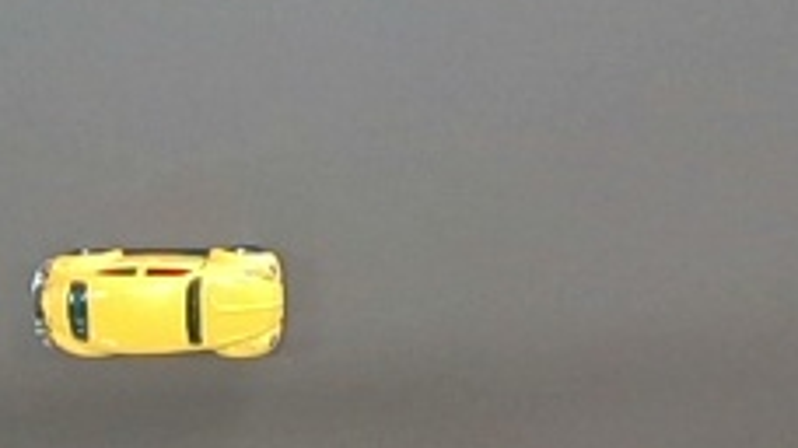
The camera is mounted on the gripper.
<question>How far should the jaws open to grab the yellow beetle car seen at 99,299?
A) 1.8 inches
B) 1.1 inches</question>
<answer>A</answer>
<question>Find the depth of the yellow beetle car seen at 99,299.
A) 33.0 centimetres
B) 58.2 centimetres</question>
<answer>B</answer>
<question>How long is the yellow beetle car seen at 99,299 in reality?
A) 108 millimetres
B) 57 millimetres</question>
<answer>A</answer>
